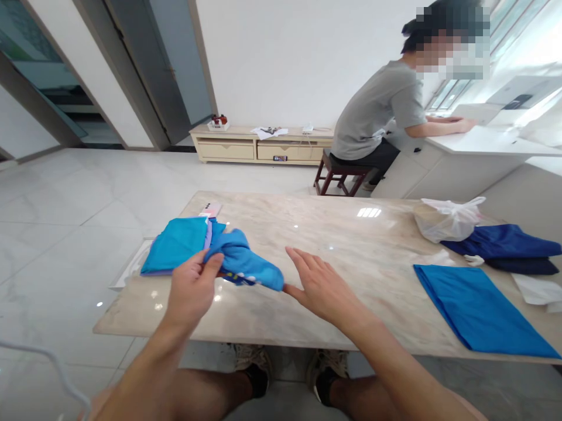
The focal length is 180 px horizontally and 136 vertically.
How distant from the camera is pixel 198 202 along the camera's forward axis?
0.810 metres

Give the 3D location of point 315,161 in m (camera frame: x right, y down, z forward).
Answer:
(0.367, -0.721, 2.038)

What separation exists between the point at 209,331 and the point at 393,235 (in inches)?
27.60

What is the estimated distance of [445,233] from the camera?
637mm

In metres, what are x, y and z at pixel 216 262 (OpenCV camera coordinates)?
(-0.101, 0.107, 0.276)

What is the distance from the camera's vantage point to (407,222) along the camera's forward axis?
0.770 metres

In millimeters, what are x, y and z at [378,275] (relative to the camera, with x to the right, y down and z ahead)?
(288, 258, 561)

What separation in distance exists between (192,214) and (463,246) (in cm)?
100.4

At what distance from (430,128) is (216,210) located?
1.114 m

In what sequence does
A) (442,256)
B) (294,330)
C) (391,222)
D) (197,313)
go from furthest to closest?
(391,222) → (442,256) → (294,330) → (197,313)

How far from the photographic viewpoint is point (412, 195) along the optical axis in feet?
3.562

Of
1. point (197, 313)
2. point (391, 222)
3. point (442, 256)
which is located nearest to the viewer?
point (197, 313)

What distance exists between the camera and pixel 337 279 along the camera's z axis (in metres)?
0.322

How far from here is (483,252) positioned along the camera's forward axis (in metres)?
0.627

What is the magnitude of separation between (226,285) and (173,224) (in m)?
0.324

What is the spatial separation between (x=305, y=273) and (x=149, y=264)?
1.504 feet

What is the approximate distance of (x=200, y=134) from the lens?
71.20 inches

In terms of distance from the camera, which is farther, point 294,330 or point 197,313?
point 294,330

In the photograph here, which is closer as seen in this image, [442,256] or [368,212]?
[442,256]

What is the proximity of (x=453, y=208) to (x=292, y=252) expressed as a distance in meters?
0.627

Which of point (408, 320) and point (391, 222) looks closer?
point (408, 320)

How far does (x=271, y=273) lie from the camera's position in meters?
0.334

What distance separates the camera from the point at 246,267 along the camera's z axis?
0.306m
